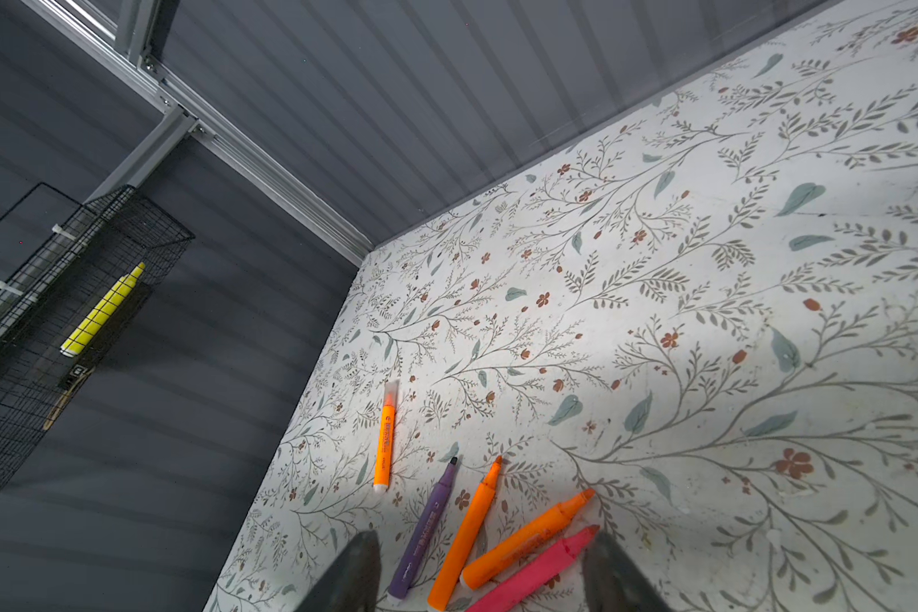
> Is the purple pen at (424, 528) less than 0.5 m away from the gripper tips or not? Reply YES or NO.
YES
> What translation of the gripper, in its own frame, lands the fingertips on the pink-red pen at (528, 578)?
right by 0.033 m, down by 0.169 m, forward by 0.102 m
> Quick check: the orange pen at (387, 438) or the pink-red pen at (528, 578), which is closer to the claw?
the pink-red pen
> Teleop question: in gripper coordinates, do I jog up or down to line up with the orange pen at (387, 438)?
down
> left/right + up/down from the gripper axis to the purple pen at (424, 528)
left by 0.050 m, down by 0.213 m
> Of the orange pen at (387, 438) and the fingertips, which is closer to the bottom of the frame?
the fingertips
